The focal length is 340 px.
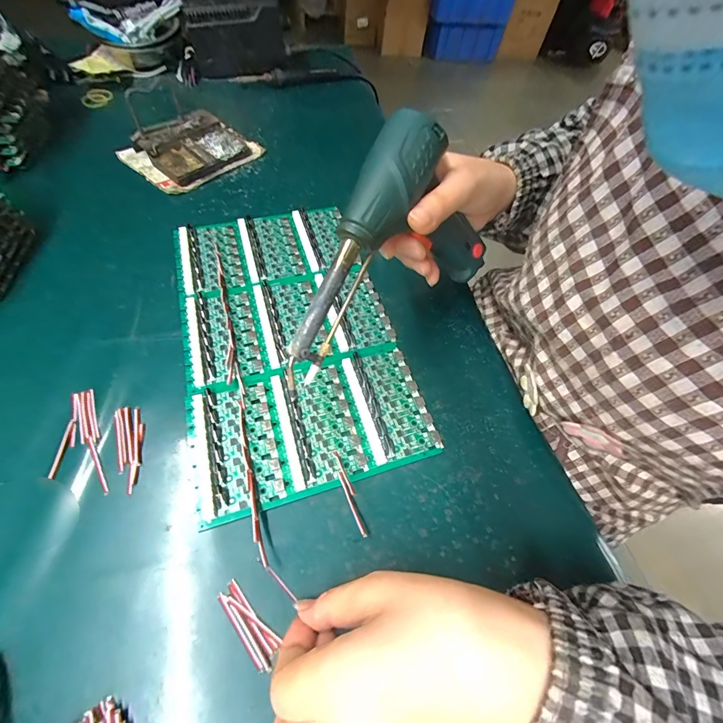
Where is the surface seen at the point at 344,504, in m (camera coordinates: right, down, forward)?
(-0.013, 0.104, 0.251)

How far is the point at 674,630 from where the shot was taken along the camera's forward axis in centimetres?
16.9

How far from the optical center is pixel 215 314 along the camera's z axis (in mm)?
329

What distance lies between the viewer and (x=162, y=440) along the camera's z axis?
0.268 metres

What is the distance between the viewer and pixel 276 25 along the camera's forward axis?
53.8 cm

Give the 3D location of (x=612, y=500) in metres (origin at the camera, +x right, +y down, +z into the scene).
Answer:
(0.213, 0.118, 0.292)

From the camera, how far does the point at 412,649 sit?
0.153 metres

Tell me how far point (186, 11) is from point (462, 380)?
2.225 ft

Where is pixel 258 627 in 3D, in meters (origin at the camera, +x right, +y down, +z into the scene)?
(-0.063, 0.162, 0.209)

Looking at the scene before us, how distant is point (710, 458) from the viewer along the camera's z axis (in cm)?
18.0

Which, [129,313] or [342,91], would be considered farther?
[342,91]

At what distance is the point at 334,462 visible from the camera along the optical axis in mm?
264

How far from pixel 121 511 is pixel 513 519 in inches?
11.00

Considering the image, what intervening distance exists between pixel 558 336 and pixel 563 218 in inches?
3.08

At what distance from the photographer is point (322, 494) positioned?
0.830ft

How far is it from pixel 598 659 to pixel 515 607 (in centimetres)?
3.5

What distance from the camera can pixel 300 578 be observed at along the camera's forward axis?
0.226 m

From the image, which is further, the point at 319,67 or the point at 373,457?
the point at 319,67

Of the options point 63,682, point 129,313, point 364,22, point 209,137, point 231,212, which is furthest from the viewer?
point 364,22

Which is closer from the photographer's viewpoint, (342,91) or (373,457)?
(373,457)

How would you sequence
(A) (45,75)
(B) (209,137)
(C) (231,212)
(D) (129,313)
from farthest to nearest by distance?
(A) (45,75)
(B) (209,137)
(C) (231,212)
(D) (129,313)

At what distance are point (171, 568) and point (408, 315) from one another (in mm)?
278

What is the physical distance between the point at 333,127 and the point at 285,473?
51.1 cm
